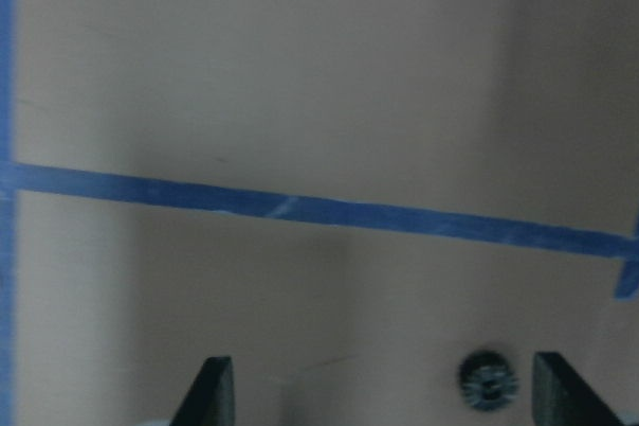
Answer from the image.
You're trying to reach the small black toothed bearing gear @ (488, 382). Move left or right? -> right
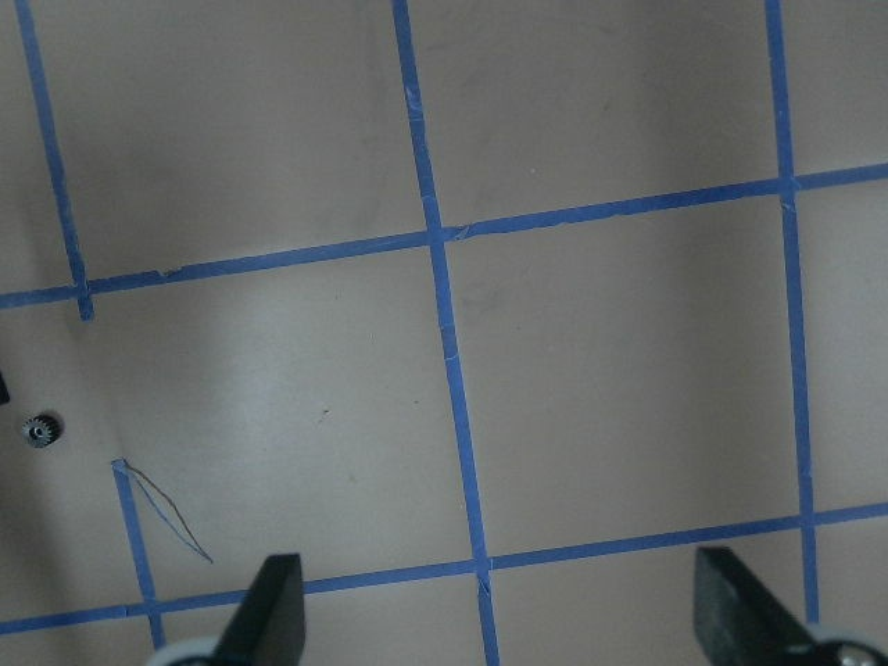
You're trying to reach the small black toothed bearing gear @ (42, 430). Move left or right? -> left
